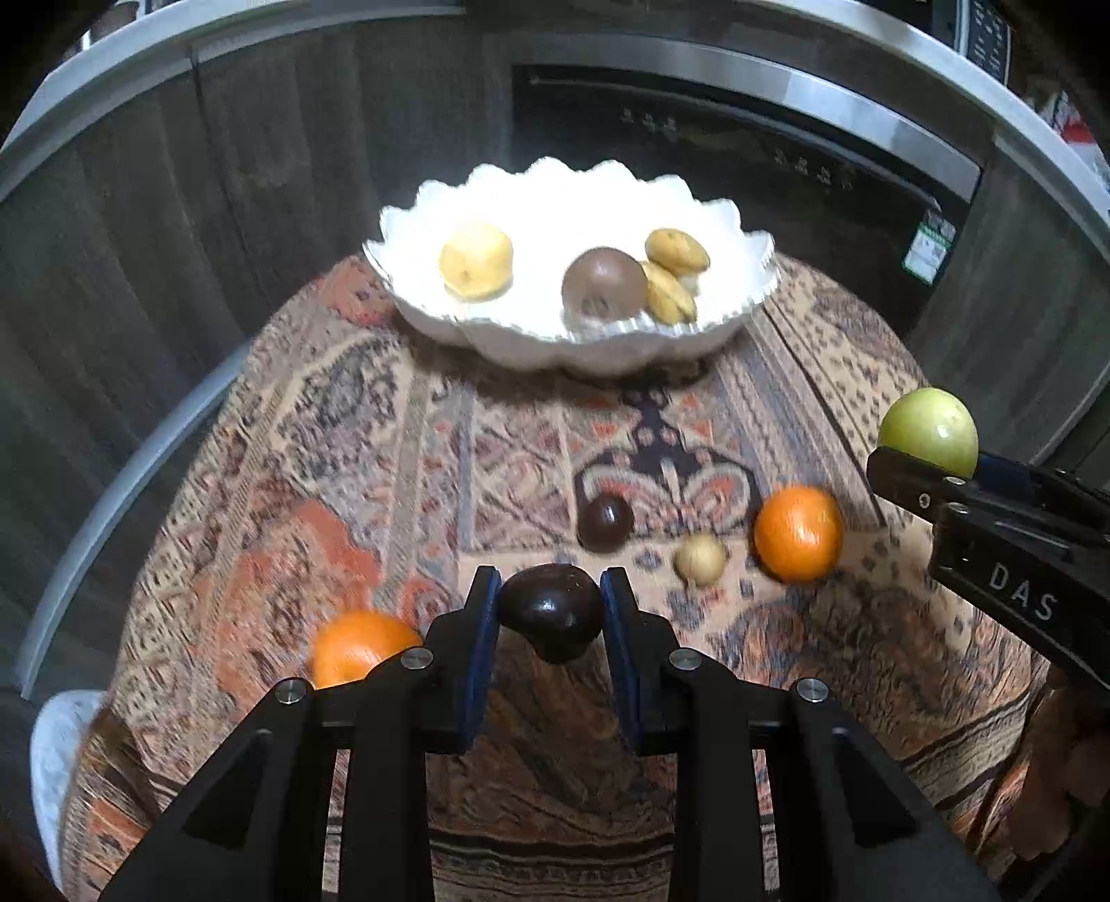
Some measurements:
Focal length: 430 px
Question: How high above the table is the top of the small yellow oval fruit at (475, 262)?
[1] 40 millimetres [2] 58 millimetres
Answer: 2

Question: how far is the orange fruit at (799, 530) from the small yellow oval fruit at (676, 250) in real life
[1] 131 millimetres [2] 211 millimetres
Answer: 2

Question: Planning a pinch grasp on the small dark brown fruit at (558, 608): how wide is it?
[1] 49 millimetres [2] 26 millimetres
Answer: 2

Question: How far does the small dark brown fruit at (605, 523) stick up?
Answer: 19 millimetres.

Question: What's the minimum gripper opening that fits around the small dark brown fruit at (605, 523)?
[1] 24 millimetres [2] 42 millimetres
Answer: 1

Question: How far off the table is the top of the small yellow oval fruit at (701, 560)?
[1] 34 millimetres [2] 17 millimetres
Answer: 2

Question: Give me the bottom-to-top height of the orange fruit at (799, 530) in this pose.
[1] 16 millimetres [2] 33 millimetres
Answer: 2

